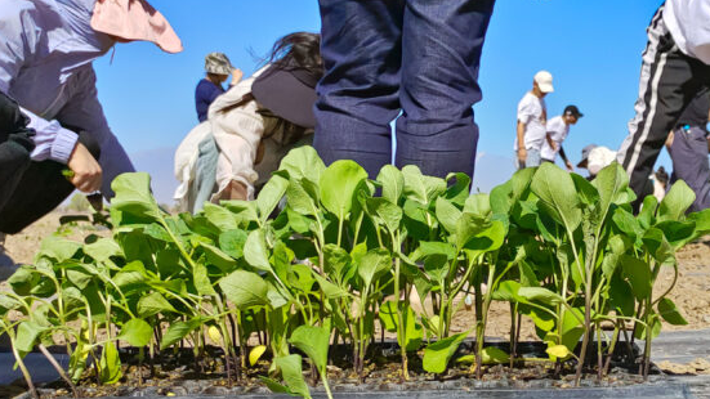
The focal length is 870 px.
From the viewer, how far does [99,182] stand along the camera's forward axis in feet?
11.1

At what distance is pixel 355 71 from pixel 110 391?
107 centimetres

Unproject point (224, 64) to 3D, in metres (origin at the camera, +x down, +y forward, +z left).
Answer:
(-1.41, 9.34, 1.34)

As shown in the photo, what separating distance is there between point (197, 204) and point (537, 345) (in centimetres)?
350

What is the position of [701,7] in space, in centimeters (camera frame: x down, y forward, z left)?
(-99, 429, -177)

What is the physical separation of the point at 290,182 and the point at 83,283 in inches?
16.8

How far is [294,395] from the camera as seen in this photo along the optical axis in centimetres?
137

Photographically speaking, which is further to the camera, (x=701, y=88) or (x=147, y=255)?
(x=701, y=88)

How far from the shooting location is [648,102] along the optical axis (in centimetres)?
473

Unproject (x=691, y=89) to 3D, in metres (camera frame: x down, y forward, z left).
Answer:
(-0.63, 4.76, -1.91)

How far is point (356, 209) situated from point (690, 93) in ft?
12.3

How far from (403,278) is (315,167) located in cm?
26

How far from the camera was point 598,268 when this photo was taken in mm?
1536

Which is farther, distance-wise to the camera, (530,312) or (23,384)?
(23,384)

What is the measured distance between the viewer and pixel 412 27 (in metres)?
2.18

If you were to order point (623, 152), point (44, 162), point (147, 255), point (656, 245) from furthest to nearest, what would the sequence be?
point (623, 152) → point (44, 162) → point (147, 255) → point (656, 245)

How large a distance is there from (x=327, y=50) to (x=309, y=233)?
814 millimetres

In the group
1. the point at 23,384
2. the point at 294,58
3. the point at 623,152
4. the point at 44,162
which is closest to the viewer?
the point at 23,384

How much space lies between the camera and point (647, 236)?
55.4 inches

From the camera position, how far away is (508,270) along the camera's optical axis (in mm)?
1650

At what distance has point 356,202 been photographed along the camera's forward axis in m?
1.57

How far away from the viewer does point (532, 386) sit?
143 centimetres

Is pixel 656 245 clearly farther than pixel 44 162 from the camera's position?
No
